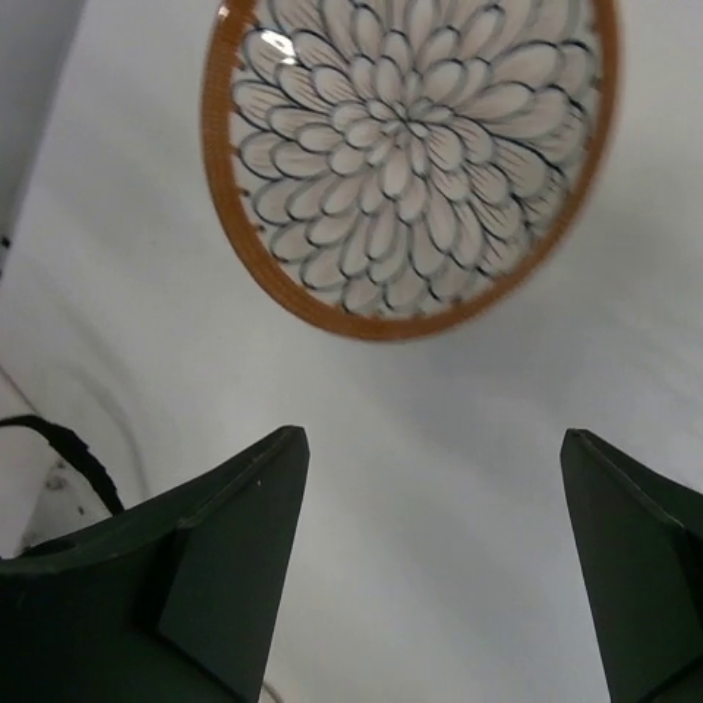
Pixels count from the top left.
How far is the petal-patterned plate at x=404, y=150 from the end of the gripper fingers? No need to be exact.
0.17 m
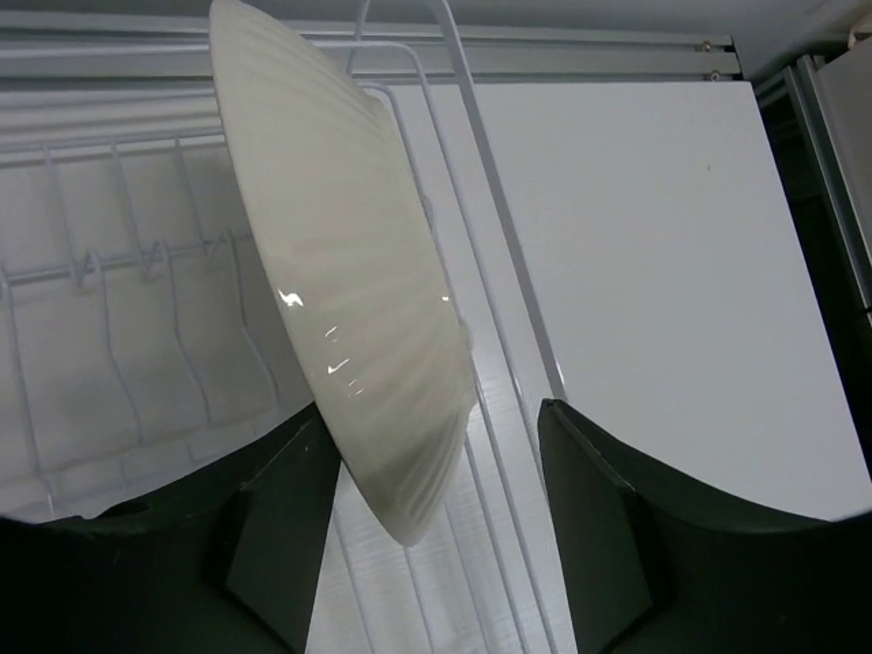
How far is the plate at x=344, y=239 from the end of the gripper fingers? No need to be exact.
0.05 m
